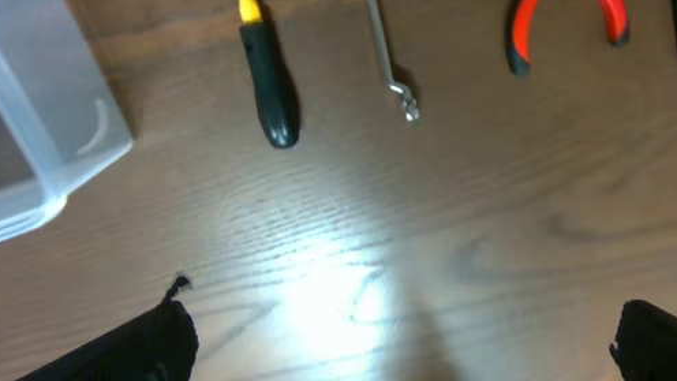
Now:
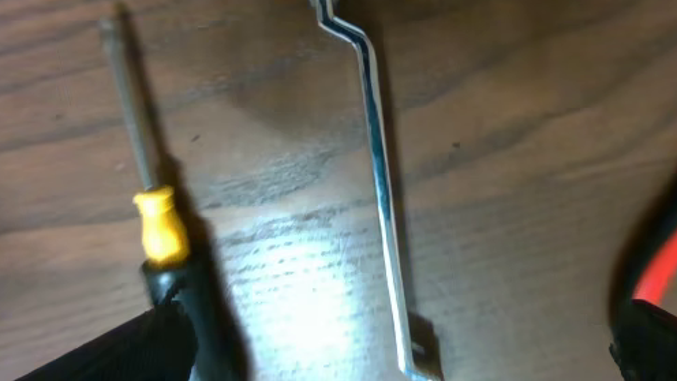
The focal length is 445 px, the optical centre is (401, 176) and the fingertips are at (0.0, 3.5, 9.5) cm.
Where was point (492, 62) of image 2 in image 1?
out of view
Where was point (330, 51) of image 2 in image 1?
out of view
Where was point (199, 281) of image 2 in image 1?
[270, 36]
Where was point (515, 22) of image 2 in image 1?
out of view
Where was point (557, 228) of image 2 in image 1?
out of view
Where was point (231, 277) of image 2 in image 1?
[285, 42]
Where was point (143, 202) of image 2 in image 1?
out of view
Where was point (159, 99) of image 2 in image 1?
out of view
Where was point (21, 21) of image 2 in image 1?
out of view
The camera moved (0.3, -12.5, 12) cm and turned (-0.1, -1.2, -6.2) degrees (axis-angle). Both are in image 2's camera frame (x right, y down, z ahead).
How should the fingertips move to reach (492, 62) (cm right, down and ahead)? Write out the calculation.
In image 1: out of view, so can't triangulate
Depth ≈ 13.7 cm
Right of the camera = (x - centre x) * depth / focal length = (492 - 401) * 13.7 / 445 = 2.8 cm
Down from the camera = (y - centre y) * depth / focal length = (62 - 176) * 13.7 / 445 = -3.5 cm
Offset = (right, down, depth) - fingertips = (2.8, -3.5, 13.7) - (0.0, 3.5, 9.5) = (2.8, -7.0, 4.2) cm
Would closing now pinch that exact spot? no
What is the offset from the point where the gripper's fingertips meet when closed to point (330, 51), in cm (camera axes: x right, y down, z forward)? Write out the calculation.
In image 1: out of view, so can't triangulate
Depth ≈ 13.4 cm
Right of the camera = (x - centre x) * depth / focal length = (330 - 401) * 13.4 / 445 = -2.1 cm
Down from the camera = (y - centre y) * depth / focal length = (51 - 176) * 13.4 / 445 = -3.8 cm
Offset = (right, down, depth) - fingertips = (-2.1, -3.8, 13.4) - (0.0, 3.5, 9.5) = (-2.1, -7.3, 3.9) cm
Would closing now pinch that exact spot? no
